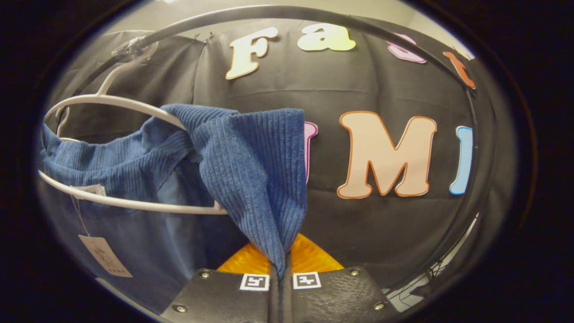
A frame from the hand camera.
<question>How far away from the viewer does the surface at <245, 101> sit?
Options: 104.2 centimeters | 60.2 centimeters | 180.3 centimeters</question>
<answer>60.2 centimeters</answer>
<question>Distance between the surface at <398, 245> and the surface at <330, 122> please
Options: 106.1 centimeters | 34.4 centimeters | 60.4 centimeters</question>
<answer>60.4 centimeters</answer>
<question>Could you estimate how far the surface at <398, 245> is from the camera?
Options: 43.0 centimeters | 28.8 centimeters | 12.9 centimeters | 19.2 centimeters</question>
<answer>43.0 centimeters</answer>
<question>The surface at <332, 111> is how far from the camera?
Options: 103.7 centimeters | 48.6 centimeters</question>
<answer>48.6 centimeters</answer>
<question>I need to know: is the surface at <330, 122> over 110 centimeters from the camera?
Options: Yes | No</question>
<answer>No</answer>
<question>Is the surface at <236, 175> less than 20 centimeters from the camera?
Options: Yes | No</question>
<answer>Yes</answer>
